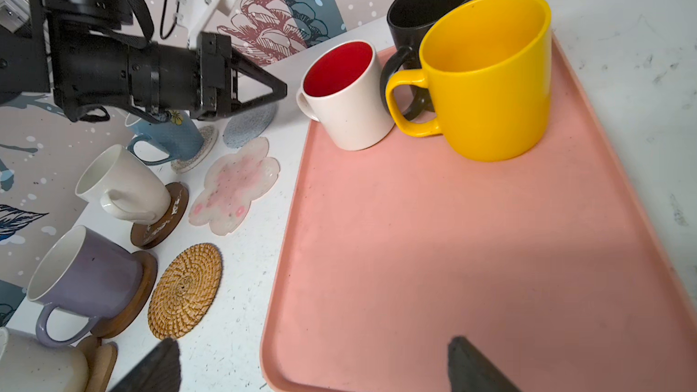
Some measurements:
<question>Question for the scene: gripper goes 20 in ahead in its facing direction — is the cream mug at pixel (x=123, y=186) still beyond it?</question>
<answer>No</answer>
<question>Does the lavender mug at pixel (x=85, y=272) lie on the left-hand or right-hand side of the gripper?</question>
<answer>left</answer>
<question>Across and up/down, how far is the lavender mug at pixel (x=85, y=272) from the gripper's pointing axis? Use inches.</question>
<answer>left 10.0, down 6.3</answer>
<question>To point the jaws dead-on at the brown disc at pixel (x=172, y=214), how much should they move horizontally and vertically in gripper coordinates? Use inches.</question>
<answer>left 8.2, down 6.6</answer>
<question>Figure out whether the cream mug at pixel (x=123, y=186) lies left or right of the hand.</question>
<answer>left</answer>
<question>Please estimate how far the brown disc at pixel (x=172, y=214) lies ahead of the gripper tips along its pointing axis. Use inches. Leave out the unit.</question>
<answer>12.9</answer>
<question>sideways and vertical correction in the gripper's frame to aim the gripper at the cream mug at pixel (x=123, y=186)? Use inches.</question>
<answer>left 9.8, down 4.3</answer>
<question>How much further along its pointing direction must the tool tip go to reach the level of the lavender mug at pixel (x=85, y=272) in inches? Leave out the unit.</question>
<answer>8.0</answer>
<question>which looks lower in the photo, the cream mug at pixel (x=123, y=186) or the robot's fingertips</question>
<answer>The robot's fingertips</answer>
